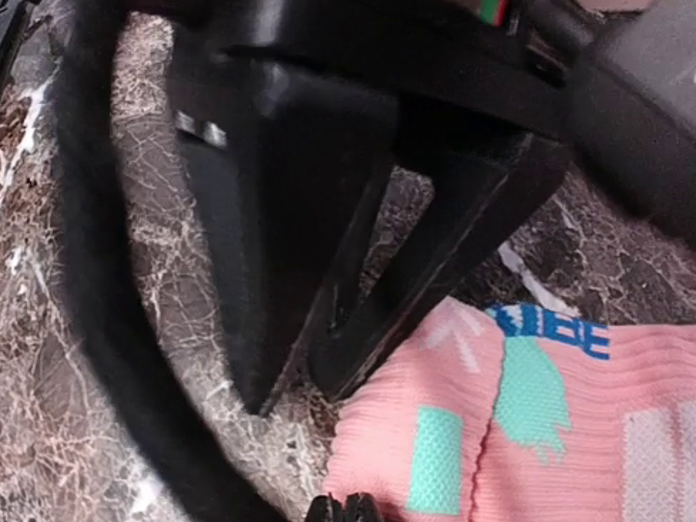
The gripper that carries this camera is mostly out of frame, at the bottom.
The gap from the gripper tips to the pink-and-mint knitted cloth sock is around five centimetres.
